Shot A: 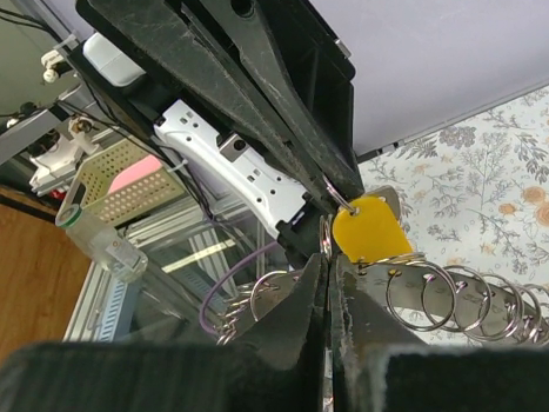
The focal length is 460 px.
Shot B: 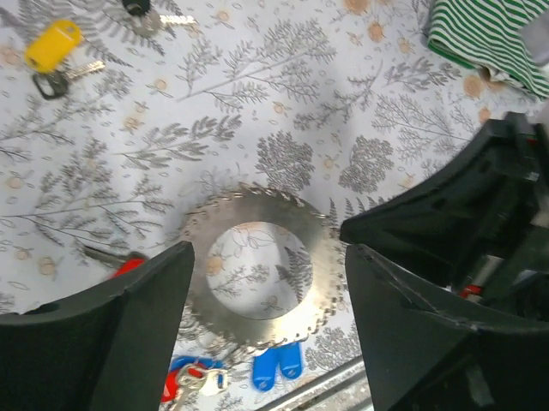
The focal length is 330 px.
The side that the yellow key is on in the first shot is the right.
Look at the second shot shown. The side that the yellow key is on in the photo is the left.
